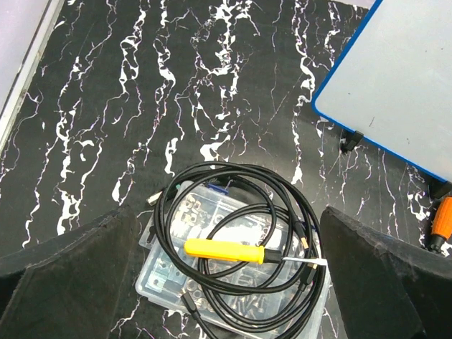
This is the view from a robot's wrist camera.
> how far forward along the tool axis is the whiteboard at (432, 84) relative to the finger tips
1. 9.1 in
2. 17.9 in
1
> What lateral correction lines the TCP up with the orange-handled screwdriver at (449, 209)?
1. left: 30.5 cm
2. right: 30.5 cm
2
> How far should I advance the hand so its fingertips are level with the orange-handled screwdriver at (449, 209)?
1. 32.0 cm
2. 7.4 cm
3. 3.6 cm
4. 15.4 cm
4
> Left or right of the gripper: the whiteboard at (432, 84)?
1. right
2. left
1
